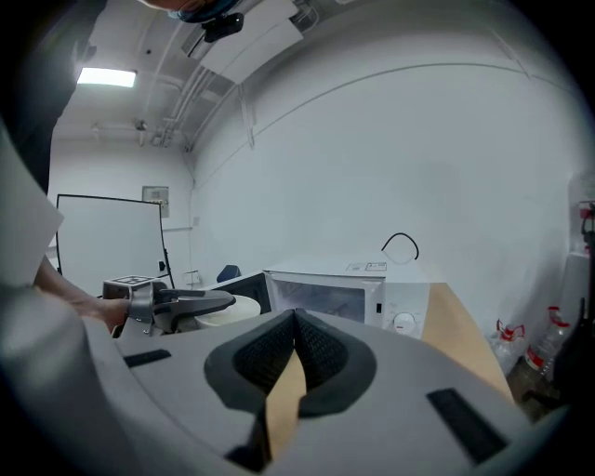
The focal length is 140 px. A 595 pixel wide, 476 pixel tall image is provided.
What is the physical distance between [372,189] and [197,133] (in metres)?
2.669

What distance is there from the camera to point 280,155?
3.298 ft

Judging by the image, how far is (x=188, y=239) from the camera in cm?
205.4

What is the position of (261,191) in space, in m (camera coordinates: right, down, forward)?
(-0.297, -0.397, 1.154)

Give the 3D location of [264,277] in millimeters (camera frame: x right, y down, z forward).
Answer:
(-97, 120, 411)

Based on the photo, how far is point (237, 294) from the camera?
34.6 cm

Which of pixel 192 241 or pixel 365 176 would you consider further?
pixel 192 241

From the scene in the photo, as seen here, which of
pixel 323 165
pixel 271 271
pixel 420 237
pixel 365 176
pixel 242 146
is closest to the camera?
pixel 271 271

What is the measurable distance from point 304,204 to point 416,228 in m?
0.689

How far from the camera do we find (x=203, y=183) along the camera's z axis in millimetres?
1852

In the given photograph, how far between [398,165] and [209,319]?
0.927 m

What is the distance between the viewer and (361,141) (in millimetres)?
680

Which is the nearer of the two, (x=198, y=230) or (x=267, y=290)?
(x=267, y=290)

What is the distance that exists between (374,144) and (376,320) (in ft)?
2.784

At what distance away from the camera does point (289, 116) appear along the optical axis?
91.3cm

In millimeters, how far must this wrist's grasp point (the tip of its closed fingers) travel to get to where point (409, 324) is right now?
231

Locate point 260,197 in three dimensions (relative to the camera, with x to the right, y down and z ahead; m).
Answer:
(-0.307, -0.351, 1.166)

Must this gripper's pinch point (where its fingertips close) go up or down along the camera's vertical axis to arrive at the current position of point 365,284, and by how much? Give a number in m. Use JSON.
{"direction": "down", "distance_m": 0.042}

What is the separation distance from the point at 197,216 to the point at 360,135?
2.458 meters

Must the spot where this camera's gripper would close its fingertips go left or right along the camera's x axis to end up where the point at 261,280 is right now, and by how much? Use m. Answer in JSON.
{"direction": "left", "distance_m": 0.097}

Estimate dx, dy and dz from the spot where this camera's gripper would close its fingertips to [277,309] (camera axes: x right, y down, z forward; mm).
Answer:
(-54, 178, 318)

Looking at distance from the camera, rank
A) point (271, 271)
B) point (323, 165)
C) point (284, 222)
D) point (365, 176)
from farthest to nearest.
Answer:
point (284, 222) → point (323, 165) → point (365, 176) → point (271, 271)

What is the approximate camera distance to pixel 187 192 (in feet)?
6.675

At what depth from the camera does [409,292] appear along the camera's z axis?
186 mm

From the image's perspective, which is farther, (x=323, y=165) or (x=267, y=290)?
(x=323, y=165)

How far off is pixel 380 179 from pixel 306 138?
1.926ft

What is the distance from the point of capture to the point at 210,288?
301 millimetres
